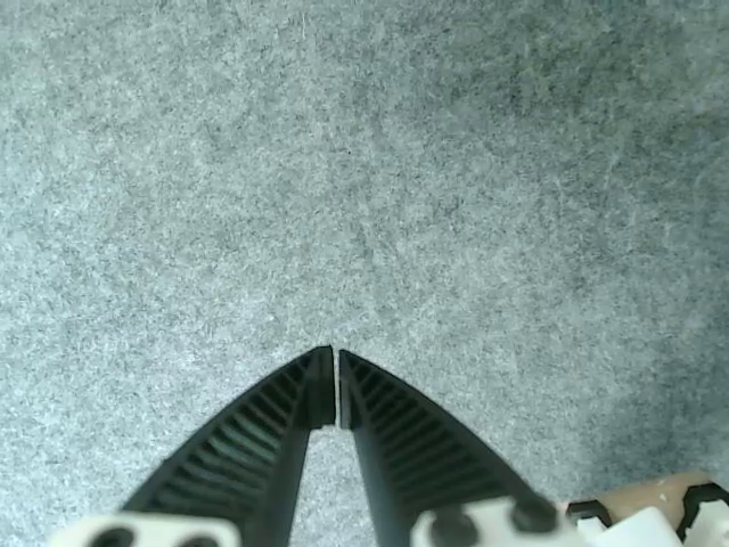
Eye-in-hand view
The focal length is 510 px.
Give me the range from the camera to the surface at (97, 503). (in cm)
about 29.8 cm
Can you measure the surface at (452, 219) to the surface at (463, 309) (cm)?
about 4.2 cm
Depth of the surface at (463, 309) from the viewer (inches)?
about 9.4 in
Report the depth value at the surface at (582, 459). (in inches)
about 9.7 in
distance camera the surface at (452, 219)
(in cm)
about 23.2 cm
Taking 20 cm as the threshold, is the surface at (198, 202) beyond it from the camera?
yep
